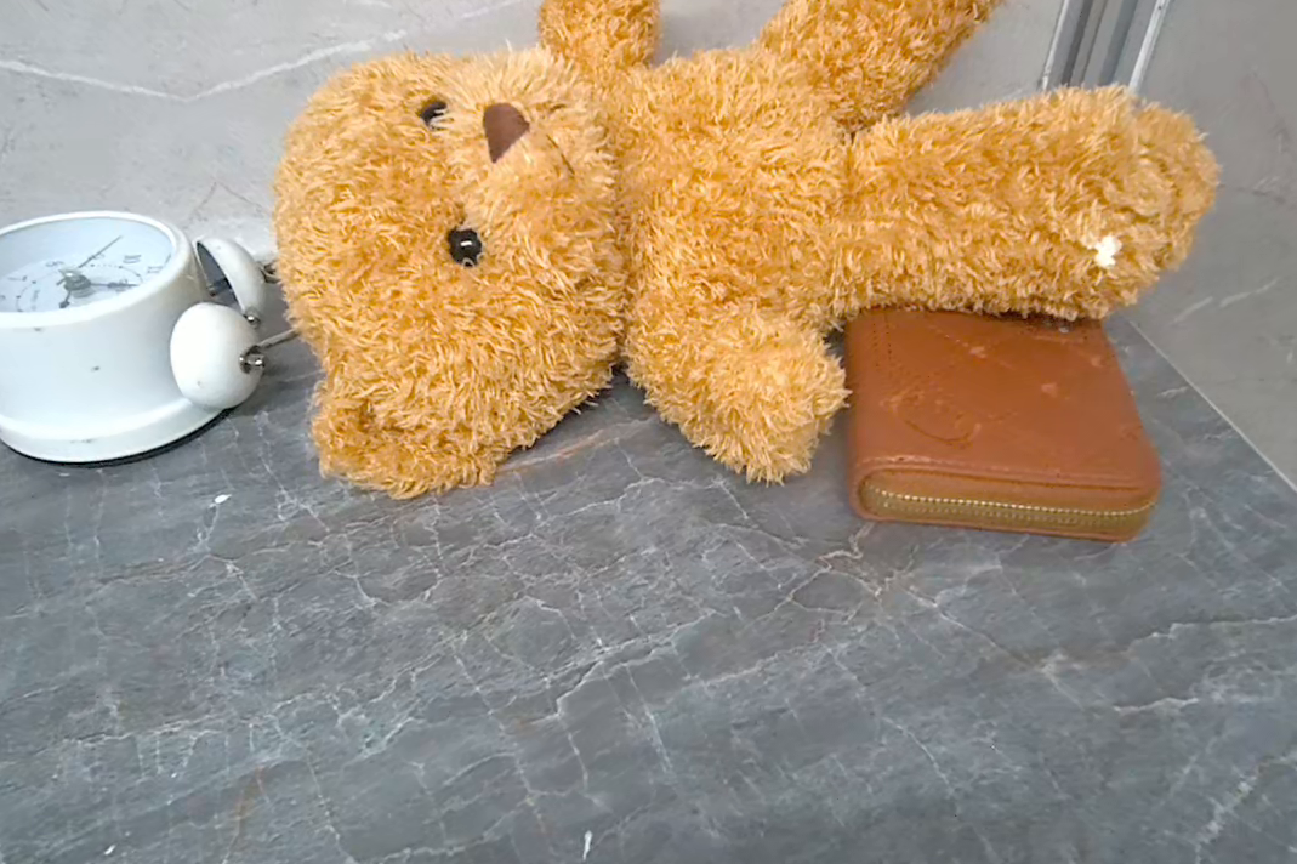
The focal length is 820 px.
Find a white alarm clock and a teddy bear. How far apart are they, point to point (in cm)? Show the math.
White alarm clock: at (97, 337), depth: about 25.8 cm
Teddy bear: at (550, 216), depth: about 25.0 cm
Gap in the image plane: about 14.9 cm
Depth gap = 25.8 - 25.0 = 0.8 cm
Straight-line distance = sqrt(gap in the image plane^2 + depth gap^2) = sqrt(14.9^2 + 0.8^2) = 14.9 cm
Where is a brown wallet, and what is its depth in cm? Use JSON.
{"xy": [995, 403], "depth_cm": 28.4}
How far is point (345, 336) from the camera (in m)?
0.254
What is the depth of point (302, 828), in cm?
20.1
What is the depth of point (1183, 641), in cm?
25.2
